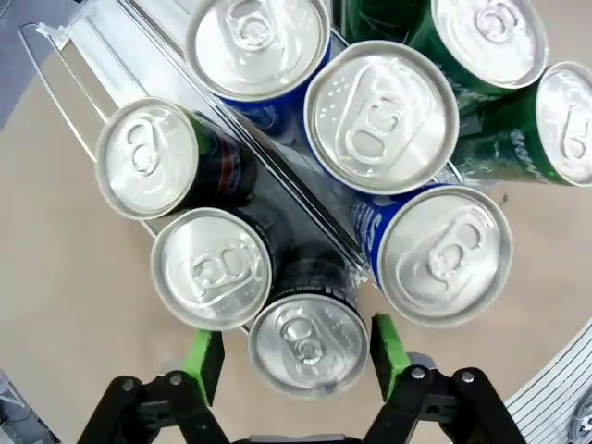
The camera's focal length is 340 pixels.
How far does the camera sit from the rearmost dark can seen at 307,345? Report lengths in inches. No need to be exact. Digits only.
5
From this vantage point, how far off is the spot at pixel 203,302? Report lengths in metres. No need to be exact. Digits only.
0.13
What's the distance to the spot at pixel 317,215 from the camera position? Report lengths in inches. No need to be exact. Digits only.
10
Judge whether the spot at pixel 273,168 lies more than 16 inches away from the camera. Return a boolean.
False
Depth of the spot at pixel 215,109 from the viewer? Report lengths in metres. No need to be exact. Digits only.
0.24
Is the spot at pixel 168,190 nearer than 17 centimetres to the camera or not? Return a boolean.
True
